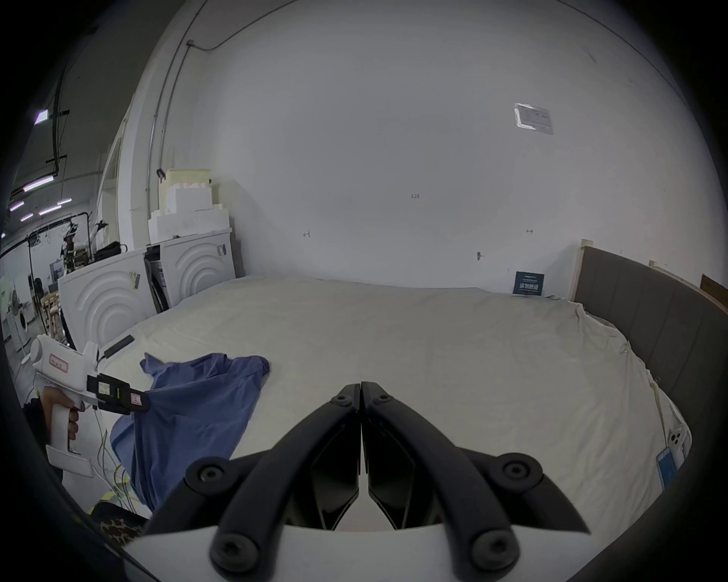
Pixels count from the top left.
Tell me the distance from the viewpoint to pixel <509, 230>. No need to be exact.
About 90cm
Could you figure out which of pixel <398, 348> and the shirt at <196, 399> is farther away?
Pixel <398, 348>
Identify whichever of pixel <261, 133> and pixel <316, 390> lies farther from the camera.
Pixel <261, 133>
